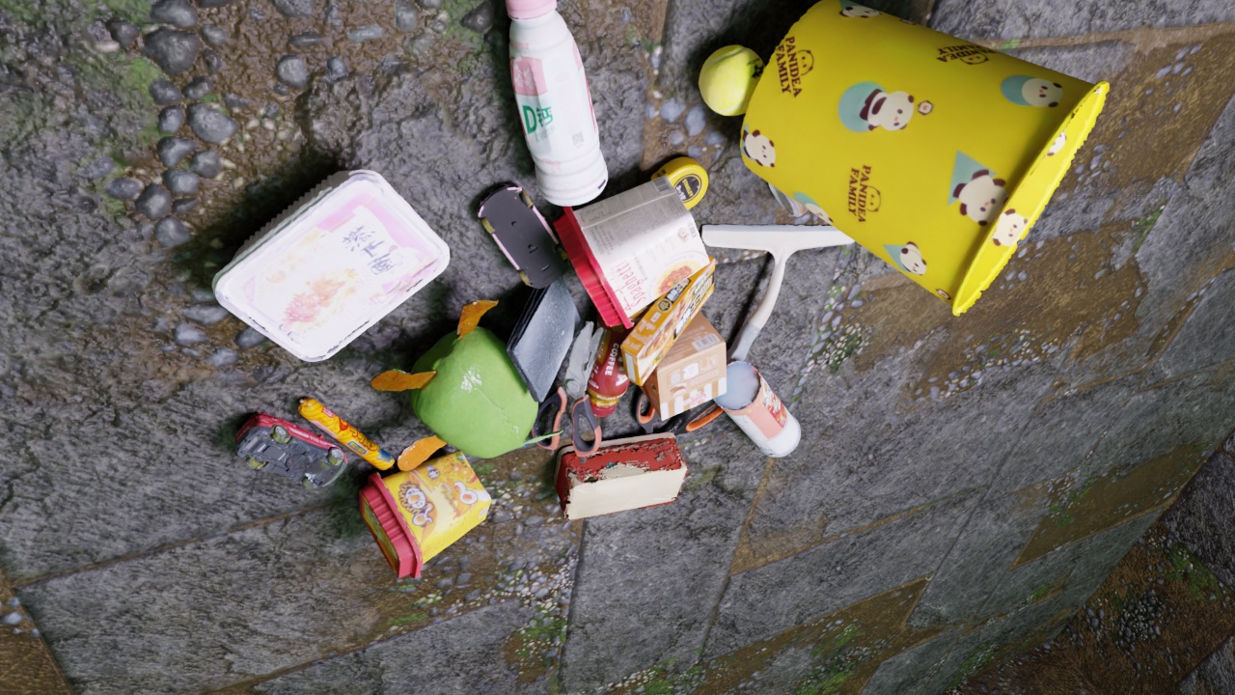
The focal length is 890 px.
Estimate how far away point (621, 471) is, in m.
1.143
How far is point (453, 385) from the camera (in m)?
0.914
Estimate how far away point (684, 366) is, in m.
1.052
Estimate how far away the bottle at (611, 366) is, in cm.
104.0
